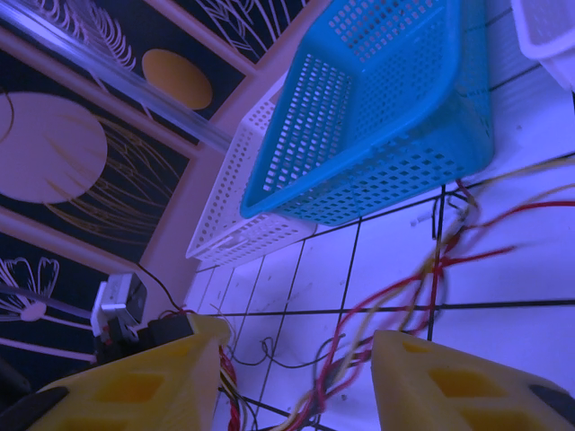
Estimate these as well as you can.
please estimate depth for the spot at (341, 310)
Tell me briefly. 34.2 cm from the camera.
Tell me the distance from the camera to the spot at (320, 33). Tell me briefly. Close to 52.1 cm.
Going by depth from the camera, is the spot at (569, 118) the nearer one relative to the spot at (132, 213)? Yes.
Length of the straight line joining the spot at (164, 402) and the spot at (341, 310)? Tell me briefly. approx 29.7 cm
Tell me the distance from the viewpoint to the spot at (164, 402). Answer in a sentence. I'd estimate 6.0 cm.
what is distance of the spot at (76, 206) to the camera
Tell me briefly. 76.0 cm or so.
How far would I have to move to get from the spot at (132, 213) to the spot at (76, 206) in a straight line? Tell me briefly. approx 11.6 cm
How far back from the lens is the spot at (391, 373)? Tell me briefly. Maybe 7.7 cm.
